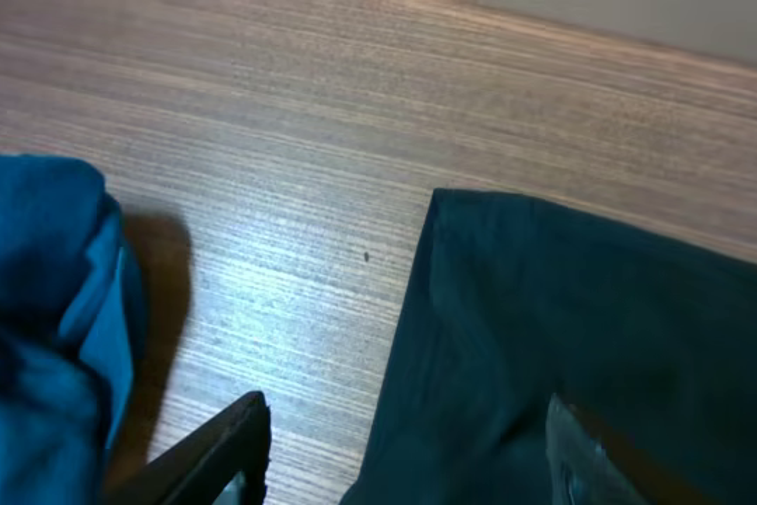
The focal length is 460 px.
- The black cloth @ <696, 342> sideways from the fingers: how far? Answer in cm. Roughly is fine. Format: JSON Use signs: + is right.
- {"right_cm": 12}
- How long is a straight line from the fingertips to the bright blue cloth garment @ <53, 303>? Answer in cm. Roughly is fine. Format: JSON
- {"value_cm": 18}
